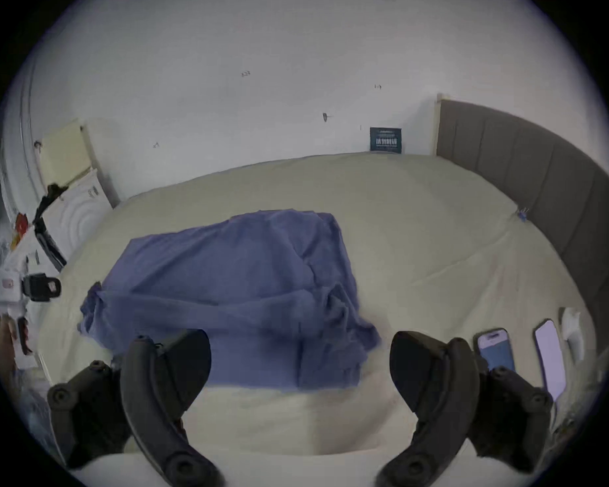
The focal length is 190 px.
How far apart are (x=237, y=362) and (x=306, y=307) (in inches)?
4.24

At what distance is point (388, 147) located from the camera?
2.745 feet

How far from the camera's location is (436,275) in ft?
0.817

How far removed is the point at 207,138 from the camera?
0.804 metres

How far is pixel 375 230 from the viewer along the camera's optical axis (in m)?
0.347

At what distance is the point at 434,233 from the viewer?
1.036ft

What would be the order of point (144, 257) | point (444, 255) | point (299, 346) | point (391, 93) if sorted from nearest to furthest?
1. point (299, 346)
2. point (444, 255)
3. point (144, 257)
4. point (391, 93)

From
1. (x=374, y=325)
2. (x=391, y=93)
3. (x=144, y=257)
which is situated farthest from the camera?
(x=391, y=93)

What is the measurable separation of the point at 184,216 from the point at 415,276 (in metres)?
0.614

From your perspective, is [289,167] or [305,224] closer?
[305,224]

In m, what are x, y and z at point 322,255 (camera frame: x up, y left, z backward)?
(-0.018, -0.028, -0.286)

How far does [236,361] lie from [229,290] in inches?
4.51

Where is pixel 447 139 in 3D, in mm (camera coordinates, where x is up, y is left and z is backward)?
(486, -669, -621)

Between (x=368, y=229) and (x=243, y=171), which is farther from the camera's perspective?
(x=243, y=171)

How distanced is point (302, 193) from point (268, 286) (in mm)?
317

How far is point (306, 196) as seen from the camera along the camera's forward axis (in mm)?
484

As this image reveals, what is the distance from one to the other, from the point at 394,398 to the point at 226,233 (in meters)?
0.379

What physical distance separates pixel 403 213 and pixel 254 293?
0.346 m

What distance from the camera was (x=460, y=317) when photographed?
191 millimetres

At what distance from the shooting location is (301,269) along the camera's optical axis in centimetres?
26.2

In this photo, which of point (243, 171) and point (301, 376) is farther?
point (243, 171)

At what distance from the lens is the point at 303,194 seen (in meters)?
0.500

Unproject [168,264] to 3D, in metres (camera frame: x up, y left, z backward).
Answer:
(-0.043, 0.277, -0.316)
